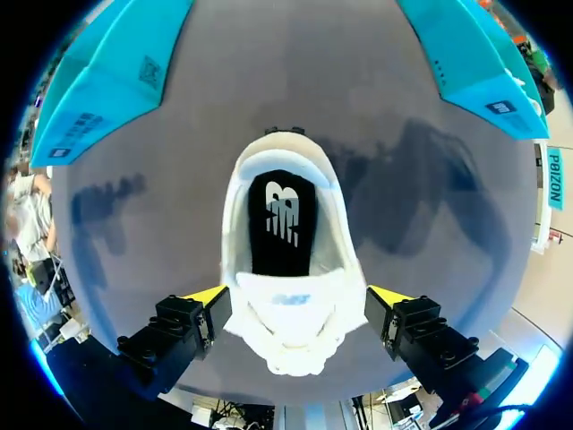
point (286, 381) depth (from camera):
26.9 centimeters
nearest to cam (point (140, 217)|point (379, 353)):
point (140, 217)
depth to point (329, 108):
18.5 centimeters
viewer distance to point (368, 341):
25.4 centimeters
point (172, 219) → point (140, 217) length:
6.4 centimeters
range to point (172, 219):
20.1 centimeters
